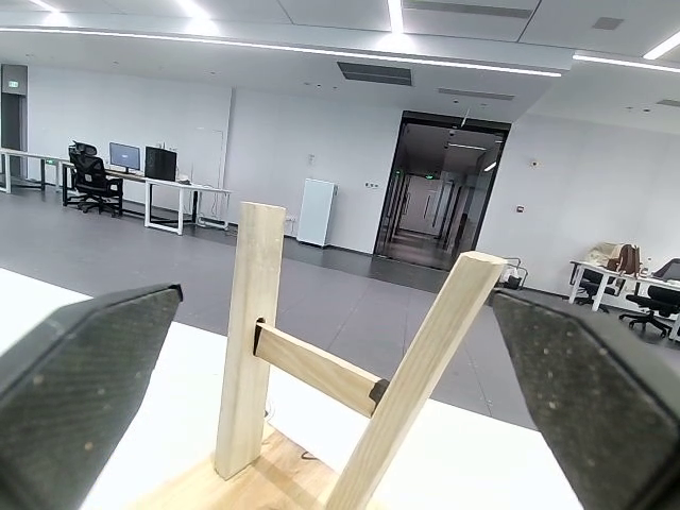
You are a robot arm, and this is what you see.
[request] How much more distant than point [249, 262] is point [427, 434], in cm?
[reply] 11.7 cm
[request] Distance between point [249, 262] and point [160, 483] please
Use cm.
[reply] 18.5 cm
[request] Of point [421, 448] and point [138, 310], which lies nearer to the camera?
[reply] Point [138, 310]
